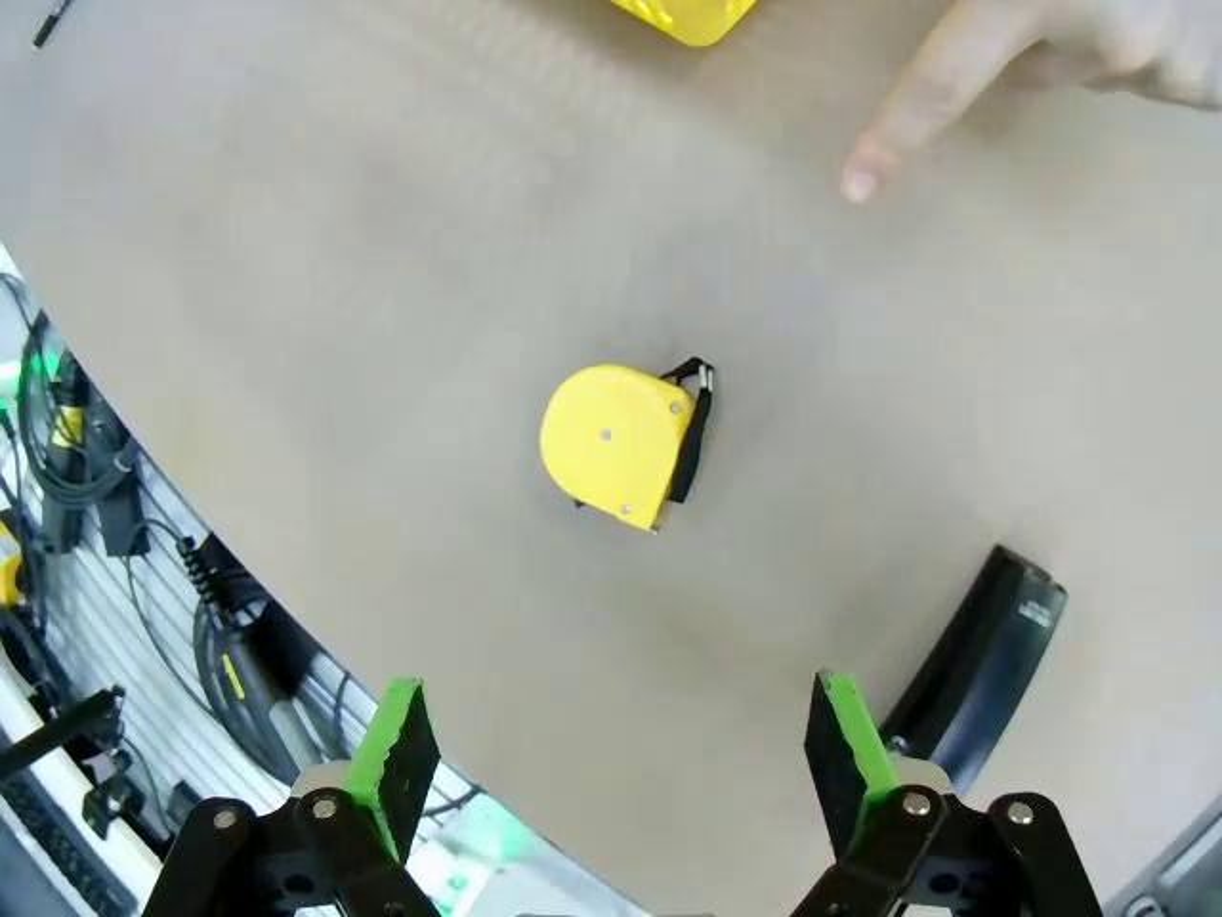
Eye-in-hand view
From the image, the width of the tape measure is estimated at 6.4 centimeters.
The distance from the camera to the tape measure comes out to 27.4 centimeters.
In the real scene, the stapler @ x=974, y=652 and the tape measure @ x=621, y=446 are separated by 16.8 centimeters, point to point.
